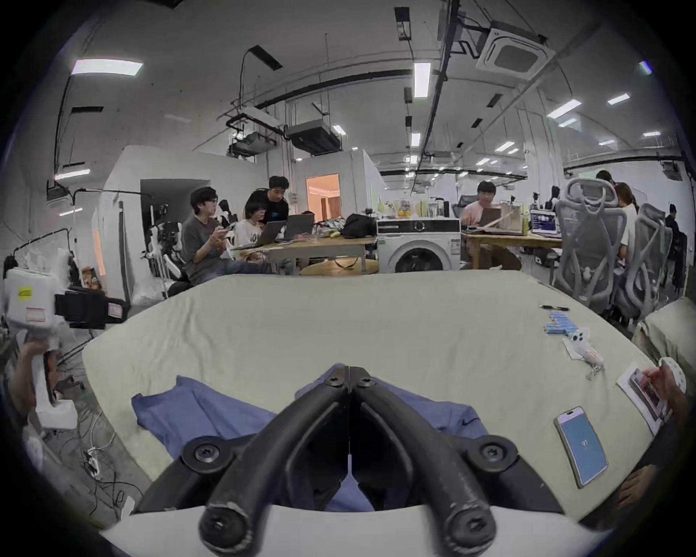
Query: is point 181,285 nearer to camera compared to point 404,276
Yes or no?
Result: No.
Query: is point 222,213 nearer to camera compared to point 334,306
Yes or no?
Result: No.
Query: is point 430,219 nearer to camera compared to point 244,174
Yes or no?
Result: Yes.
Query: Camera distance of point 233,147?
Result: Depth: 4.43 meters.
